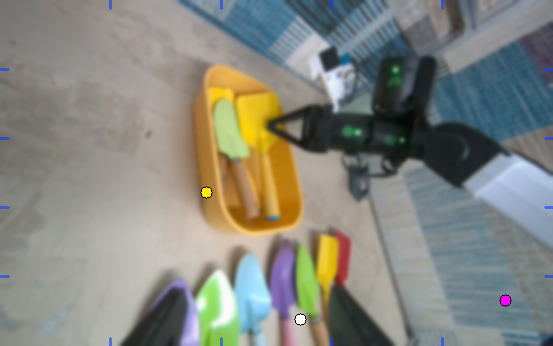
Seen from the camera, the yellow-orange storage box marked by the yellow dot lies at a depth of 0.29 meters.
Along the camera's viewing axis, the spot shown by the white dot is 0.37 meters out.
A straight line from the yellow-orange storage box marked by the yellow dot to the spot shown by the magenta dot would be 0.74 meters long.
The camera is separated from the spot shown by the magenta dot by 0.56 meters.
